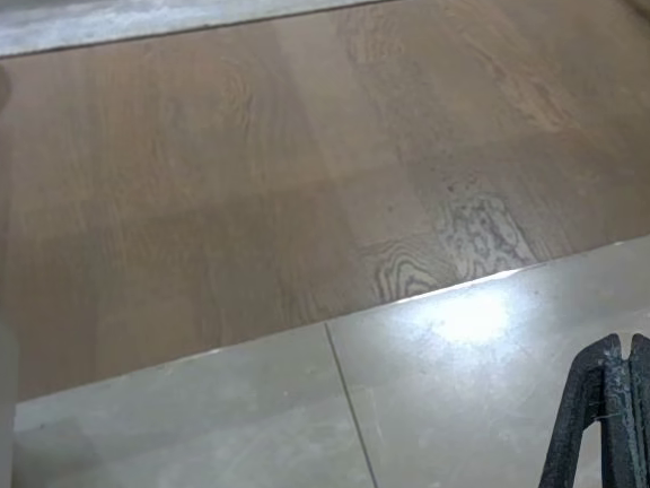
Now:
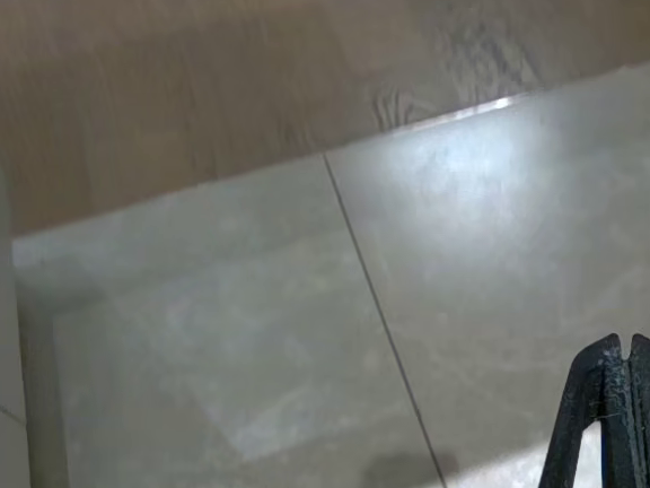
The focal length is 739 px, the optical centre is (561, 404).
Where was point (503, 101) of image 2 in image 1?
[500, 274]
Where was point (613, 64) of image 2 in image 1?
[603, 241]
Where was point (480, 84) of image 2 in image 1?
[478, 258]
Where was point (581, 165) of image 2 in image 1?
[573, 335]
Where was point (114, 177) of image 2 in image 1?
[122, 344]
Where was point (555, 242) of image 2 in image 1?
[547, 409]
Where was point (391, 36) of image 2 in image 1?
[395, 214]
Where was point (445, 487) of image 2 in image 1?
out of view
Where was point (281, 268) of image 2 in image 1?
[277, 434]
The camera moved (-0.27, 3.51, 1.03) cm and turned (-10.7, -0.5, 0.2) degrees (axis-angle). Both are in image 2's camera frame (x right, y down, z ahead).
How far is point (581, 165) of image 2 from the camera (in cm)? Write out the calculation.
Same point in image 1: (573, 335)
Lens distortion: small
Corrected for the turn = (573, 335) rotated by (10.7, 0.5, -0.2) degrees = (580, 192)
Shift in y = 192 - 165 = 27 px
Pixels from centre = 192 - 404 = -212 px
Depth = (focal length × move down - pixels from centre × move ahead) / shift = (739 × 3.51 - (-212) × 1.03) / 27 = (2593.89 - (-218.36)) / 27 = 2812.25 / 27 = 104.2 cm
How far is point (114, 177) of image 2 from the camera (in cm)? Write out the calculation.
Same point in image 1: (122, 344)
Lens distortion: small
Corrected for the turn = (122, 344) rotated by (10.7, 0.5, -0.2) degrees = (116, 204)
Shift in y = 204 - 177 = 27 px
Pixels from centre = 204 - 404 = -200 px
Depth = (focal length × move down - pixels from centre × move ahead) / shift = (739 × 3.51 - (-200) × 1.03) / 27 = (2593.89 - (-206)) / 27 = 2799.89 / 27 = 103.7 cm
